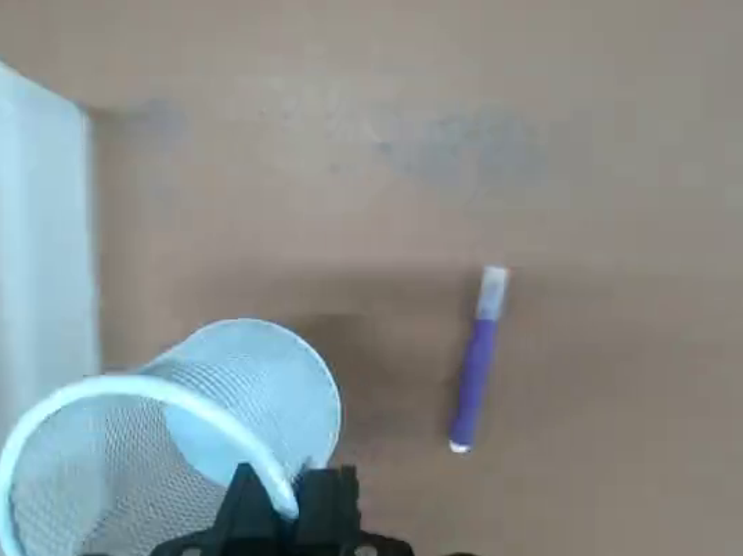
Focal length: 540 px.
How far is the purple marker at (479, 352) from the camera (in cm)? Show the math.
True size ≈ 13.2 cm
Endpoints: (458, 453), (497, 268)
Apparent size = √((497 − 458)² + (453 − 268)²) = 189 px
Depth = focal length × true size ÷ apparent size = 540 × 13.2 ÷ 189 = 37.7 cm
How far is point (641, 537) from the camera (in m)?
0.39
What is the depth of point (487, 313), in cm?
35.5
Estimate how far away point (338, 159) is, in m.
0.34
